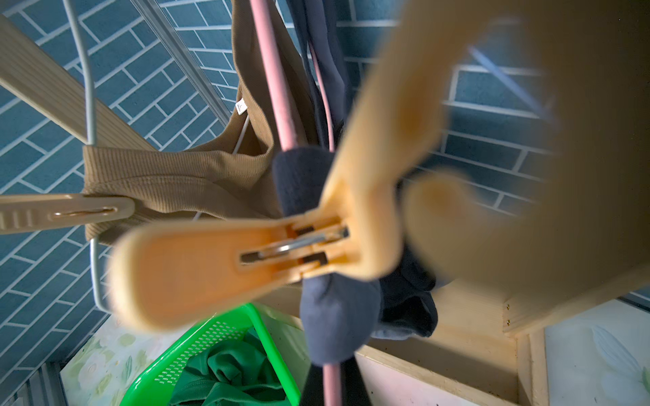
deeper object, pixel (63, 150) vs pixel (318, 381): Pixel (63, 150).
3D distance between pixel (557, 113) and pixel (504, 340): 30.1 cm.
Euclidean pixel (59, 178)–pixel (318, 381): 70.4 cm.
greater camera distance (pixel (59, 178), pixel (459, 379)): Pixel (59, 178).
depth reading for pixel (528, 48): 20.4 cm.
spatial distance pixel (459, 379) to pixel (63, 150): 82.7 cm.
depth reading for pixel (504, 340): 34.4 cm.
